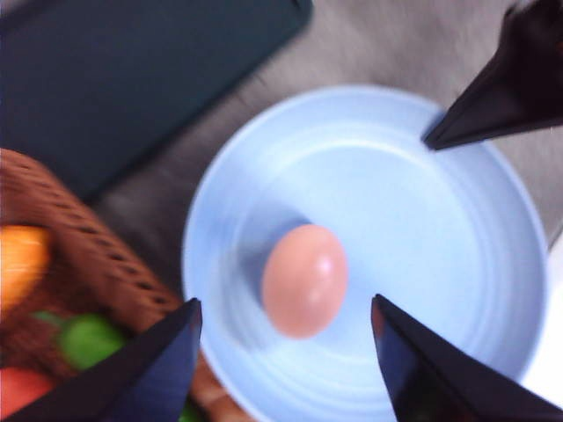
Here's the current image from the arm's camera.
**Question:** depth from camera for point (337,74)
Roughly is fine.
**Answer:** around 34 cm

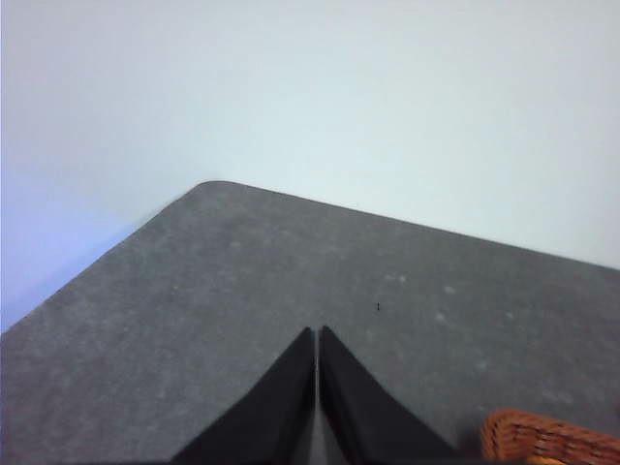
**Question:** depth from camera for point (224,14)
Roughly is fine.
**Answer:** around 71 cm

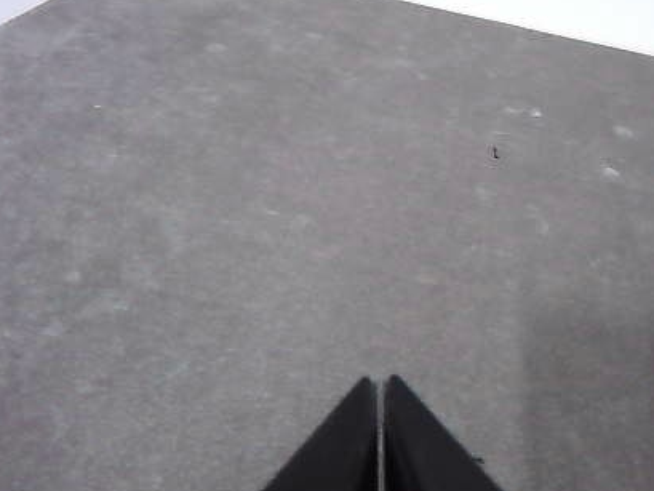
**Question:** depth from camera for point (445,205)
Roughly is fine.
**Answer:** around 41 cm

